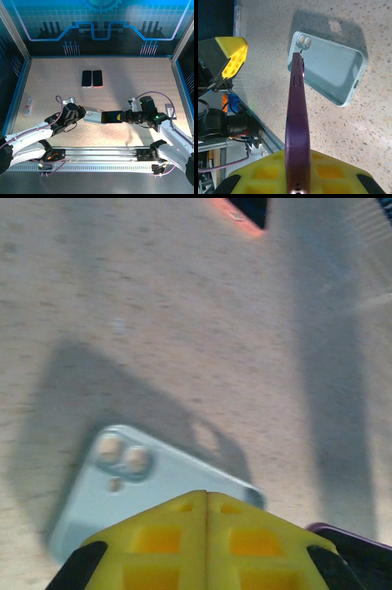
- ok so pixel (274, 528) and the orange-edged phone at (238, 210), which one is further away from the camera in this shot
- The orange-edged phone at (238, 210).
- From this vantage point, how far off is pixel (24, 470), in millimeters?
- Approximately 148 mm.
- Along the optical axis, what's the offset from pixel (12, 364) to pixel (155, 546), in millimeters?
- Approximately -77 mm.
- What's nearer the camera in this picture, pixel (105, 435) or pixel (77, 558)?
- Pixel (77, 558).
